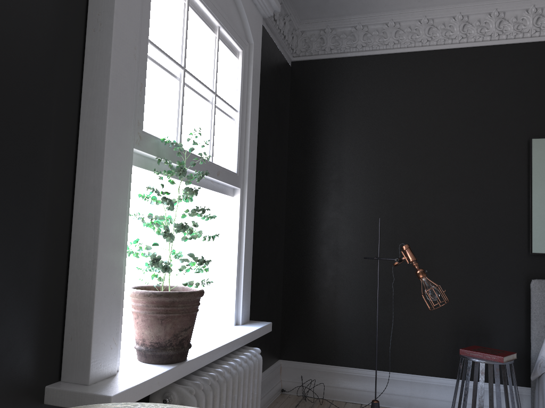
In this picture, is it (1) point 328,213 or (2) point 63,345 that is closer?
(2) point 63,345

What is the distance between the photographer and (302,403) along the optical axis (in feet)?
14.9

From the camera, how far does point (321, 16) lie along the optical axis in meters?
4.90

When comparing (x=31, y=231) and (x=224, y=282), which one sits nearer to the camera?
(x=31, y=231)

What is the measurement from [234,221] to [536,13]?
349 centimetres

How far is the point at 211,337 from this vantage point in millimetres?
2917

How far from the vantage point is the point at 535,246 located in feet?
14.0

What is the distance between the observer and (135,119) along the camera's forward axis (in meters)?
2.15

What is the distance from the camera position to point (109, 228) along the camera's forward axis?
193cm

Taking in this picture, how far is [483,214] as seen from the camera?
14.6ft

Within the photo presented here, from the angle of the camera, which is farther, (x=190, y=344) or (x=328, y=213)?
(x=328, y=213)

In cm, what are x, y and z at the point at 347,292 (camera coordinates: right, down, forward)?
(75, 80, 476)

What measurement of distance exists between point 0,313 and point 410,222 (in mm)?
3811

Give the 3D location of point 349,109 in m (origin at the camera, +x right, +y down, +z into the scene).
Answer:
(0.80, -1.09, 4.92)

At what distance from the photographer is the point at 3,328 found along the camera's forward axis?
1.61 meters

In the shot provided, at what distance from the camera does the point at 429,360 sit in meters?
4.48

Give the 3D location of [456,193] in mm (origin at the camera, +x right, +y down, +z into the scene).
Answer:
(1770, -196, 4542)

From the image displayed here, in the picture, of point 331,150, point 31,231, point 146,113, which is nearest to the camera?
point 31,231

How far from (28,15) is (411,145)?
3765mm

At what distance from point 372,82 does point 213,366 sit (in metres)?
3.44

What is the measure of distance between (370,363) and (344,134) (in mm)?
2332

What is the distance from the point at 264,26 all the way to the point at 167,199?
2695 millimetres

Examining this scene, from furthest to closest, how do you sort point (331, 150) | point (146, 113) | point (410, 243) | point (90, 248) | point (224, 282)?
point (331, 150), point (410, 243), point (224, 282), point (146, 113), point (90, 248)
